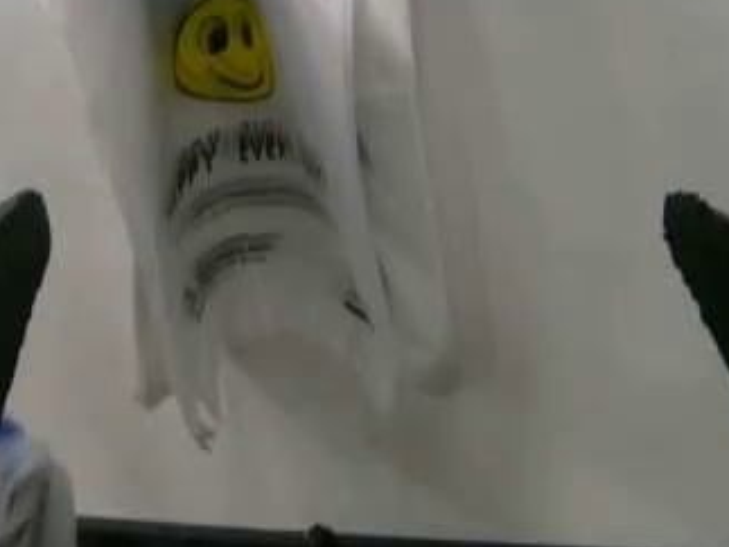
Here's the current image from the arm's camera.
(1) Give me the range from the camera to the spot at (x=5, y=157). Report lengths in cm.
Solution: 60.4
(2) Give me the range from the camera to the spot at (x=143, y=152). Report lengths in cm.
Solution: 41.7
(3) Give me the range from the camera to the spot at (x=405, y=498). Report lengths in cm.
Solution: 58.5
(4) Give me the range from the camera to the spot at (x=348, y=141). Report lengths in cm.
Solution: 37.0
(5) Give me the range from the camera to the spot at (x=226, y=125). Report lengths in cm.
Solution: 51.1
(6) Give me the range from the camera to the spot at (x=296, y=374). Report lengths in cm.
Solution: 57.7
